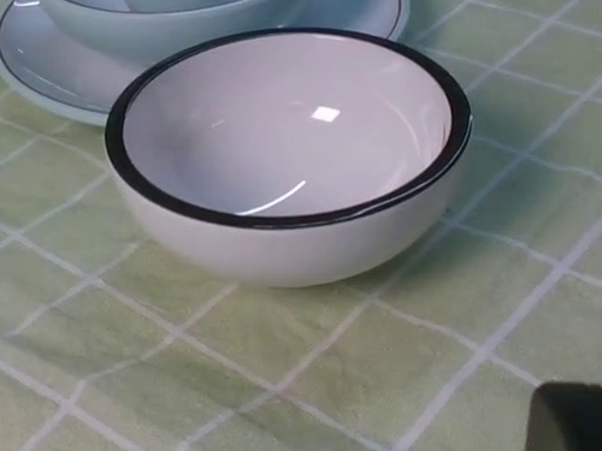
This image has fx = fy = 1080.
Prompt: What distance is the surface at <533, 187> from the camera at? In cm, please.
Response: Depth: 39.4 cm.

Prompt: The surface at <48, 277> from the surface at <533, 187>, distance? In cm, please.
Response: I'd say 17.3 cm.

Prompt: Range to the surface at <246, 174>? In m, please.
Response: 0.366 m or so.

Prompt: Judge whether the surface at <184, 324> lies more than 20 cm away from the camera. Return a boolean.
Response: true

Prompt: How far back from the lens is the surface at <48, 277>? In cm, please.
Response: About 36.4 cm.

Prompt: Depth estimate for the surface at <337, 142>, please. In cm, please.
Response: Somewhere near 37.2 cm.

